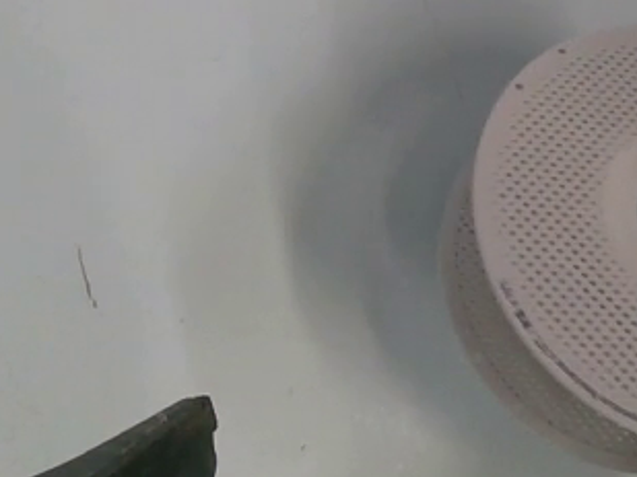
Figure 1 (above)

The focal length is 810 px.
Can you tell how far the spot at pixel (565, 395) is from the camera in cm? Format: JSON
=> {"value_cm": 29.6}
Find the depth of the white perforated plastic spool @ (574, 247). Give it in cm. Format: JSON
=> {"value_cm": 31.3}
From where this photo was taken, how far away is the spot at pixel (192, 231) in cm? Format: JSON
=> {"value_cm": 37.8}
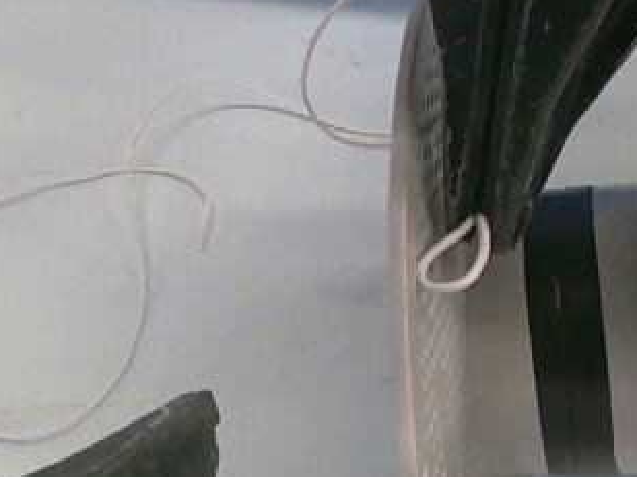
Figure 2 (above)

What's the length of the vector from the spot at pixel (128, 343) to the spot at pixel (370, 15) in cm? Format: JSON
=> {"value_cm": 19.6}
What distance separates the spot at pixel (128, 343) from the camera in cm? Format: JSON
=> {"value_cm": 38.9}
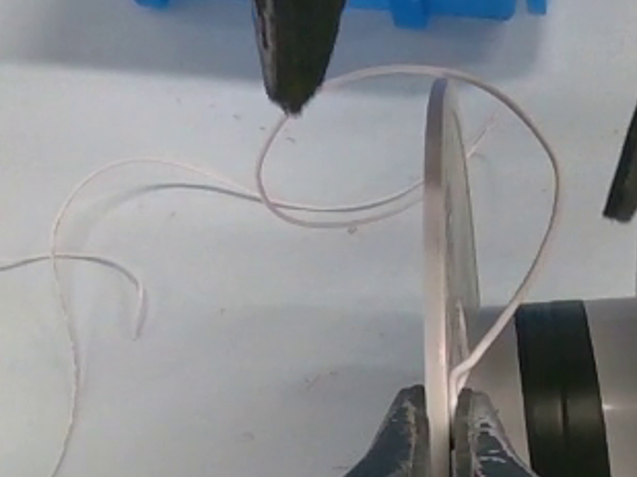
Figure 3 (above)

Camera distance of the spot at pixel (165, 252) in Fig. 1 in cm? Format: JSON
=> {"value_cm": 37.3}
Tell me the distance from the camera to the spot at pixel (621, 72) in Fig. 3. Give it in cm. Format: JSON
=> {"value_cm": 35.9}
